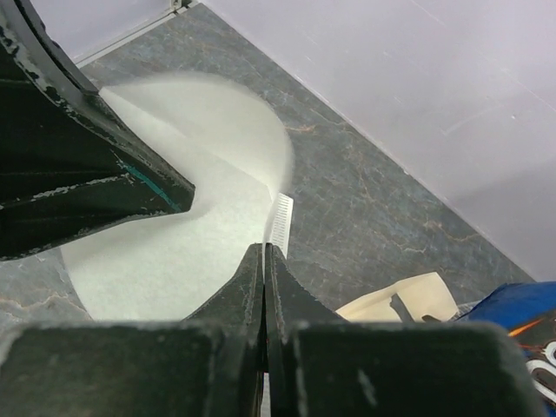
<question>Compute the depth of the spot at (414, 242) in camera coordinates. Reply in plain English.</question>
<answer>The camera is 62 centimeters from the spot at (414, 242).</answer>
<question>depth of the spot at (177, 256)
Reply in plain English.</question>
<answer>I'd say 16 centimeters.</answer>
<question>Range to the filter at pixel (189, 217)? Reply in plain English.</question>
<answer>Approximately 16 centimeters.</answer>
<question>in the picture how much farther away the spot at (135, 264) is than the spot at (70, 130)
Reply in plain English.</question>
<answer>About 4 centimeters.</answer>
